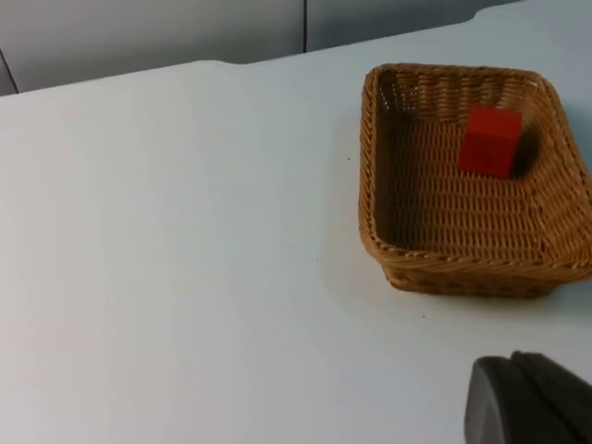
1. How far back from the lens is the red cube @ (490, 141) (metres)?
about 0.556 metres
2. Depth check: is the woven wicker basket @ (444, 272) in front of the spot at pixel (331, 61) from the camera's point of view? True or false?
true
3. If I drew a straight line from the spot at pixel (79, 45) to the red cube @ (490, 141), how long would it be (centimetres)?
about 53.3 centimetres
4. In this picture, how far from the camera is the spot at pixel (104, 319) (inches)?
about 18.7 inches
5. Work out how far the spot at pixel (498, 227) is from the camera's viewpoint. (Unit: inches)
about 21.1 inches
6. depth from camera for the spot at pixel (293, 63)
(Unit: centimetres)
about 76.2 centimetres
